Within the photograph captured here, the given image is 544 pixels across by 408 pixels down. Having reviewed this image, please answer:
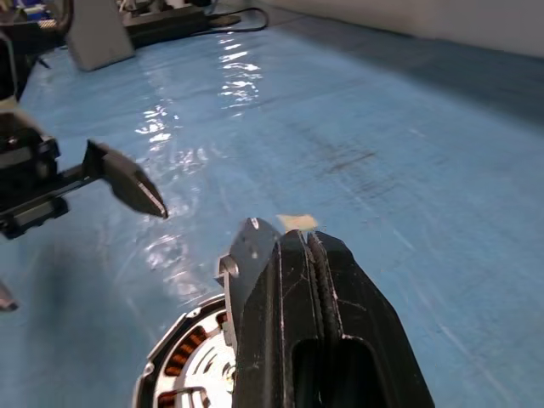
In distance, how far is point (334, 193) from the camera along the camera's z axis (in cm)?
29.7

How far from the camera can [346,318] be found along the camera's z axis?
0.063 m

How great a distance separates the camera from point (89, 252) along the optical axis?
0.909ft

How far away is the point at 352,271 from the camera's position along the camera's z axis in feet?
0.251

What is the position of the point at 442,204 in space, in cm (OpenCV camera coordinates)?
(13.9, -0.2, 26.9)

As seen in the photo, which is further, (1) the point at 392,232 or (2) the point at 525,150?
(2) the point at 525,150

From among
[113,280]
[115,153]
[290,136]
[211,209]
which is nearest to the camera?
[115,153]

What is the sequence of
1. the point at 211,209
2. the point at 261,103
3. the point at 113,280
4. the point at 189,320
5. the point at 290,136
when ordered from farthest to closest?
the point at 261,103 > the point at 290,136 > the point at 211,209 > the point at 113,280 > the point at 189,320

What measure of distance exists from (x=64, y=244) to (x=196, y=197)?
0.396ft

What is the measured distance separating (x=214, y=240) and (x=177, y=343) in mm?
109

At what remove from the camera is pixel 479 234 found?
240 mm

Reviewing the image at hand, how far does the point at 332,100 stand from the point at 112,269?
33.6 centimetres

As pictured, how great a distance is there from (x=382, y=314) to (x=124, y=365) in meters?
0.190

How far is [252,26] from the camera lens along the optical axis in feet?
2.944

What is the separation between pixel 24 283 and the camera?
0.859 feet

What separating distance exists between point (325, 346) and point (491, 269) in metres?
0.206

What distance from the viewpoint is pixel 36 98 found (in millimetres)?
648

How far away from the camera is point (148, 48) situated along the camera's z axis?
0.833 metres

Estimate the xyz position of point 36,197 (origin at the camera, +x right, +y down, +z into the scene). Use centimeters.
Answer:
(-13.5, -0.5, 19.2)

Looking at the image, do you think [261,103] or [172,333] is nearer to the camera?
[172,333]

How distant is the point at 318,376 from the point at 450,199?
0.253 meters

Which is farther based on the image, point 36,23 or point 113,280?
point 113,280

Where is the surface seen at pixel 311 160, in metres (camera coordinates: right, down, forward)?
(0.043, -0.047, 0.341)
